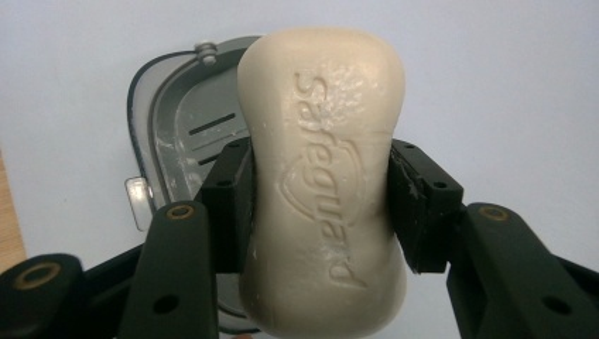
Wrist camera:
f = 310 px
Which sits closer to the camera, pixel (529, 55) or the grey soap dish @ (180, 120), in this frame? grey soap dish @ (180, 120)
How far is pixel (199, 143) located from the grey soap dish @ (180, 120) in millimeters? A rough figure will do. 15
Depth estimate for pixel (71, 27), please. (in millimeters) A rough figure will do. 176
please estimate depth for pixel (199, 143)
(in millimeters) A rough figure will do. 149
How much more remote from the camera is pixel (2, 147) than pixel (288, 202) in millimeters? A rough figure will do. 85
